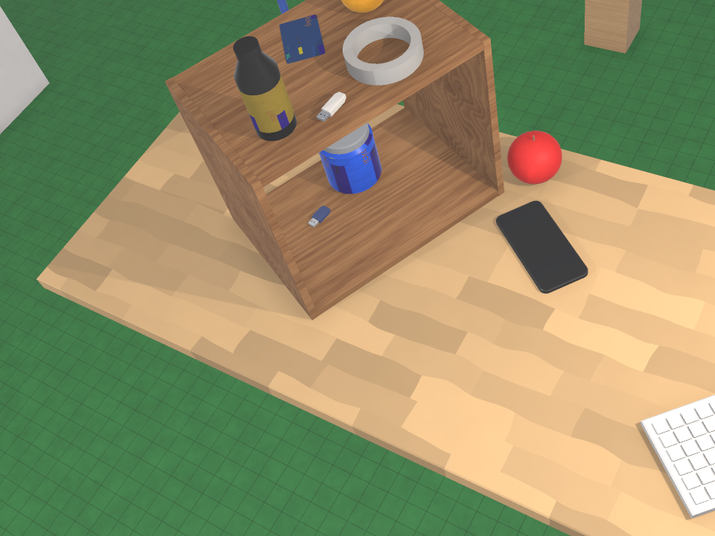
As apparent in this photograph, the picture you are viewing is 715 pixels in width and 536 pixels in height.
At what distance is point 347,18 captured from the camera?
119.9 centimetres

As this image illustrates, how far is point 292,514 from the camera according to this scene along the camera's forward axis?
2.06 m

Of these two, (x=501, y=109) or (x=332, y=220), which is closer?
(x=332, y=220)

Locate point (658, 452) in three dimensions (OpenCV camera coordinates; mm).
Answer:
(369, 227, 1072)

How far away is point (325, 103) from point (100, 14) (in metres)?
2.59

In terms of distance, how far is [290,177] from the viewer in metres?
1.47

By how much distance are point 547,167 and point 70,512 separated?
153.2 cm

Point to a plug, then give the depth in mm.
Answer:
[331, 106], 1091 mm

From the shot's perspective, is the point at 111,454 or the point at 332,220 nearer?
the point at 332,220

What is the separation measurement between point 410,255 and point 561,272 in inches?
8.93

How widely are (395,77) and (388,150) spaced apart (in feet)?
1.15

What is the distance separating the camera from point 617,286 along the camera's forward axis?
123.0cm

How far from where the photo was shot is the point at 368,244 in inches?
52.97

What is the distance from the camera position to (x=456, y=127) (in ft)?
4.44

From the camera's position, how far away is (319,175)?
144.9 centimetres

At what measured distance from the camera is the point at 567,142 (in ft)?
8.40

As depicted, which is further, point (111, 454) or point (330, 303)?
point (111, 454)

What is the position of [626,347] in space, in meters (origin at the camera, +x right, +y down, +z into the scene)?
(0.362, 0.107, 1.174)
